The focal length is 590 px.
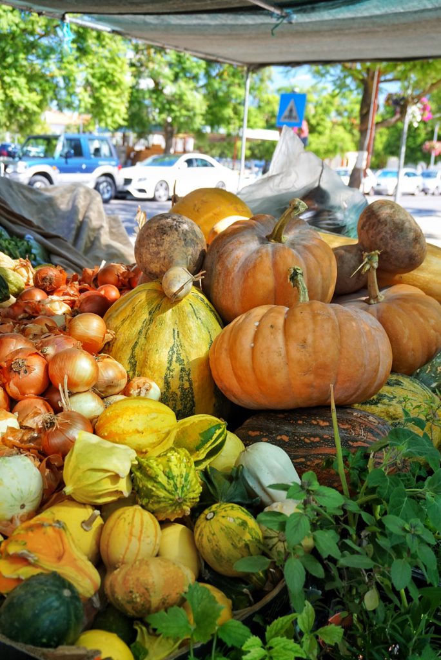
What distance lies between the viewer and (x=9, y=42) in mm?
18859

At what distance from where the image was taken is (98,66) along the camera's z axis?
880 inches

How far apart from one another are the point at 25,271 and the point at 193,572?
103 inches

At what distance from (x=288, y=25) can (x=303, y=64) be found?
221cm

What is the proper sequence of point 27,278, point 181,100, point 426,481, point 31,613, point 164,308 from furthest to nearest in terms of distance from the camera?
point 181,100, point 27,278, point 164,308, point 426,481, point 31,613

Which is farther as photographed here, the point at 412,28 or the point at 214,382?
the point at 412,28

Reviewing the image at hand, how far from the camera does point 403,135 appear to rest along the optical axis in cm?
1444

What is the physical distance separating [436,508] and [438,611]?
0.58 m

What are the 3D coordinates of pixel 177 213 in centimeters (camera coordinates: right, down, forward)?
(-28, -76, 379)

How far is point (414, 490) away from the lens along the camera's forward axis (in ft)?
5.28

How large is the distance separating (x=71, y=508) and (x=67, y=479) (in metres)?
0.08

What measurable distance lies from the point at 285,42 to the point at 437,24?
171 centimetres

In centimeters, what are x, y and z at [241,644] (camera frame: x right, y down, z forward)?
(5, 74, 138)

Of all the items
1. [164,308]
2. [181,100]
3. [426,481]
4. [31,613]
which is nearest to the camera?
[31,613]

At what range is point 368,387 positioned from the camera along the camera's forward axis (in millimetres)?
2408

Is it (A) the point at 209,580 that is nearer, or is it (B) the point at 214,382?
(A) the point at 209,580

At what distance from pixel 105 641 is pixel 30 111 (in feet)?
78.0

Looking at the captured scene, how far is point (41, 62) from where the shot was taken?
816 inches

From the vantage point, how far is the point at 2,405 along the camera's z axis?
2.21m

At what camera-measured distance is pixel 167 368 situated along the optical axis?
2541 millimetres

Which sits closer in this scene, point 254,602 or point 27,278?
point 254,602

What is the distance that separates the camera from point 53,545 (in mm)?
1501

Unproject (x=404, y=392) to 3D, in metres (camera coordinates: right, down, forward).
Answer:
(0.82, 0.28, 2.61)
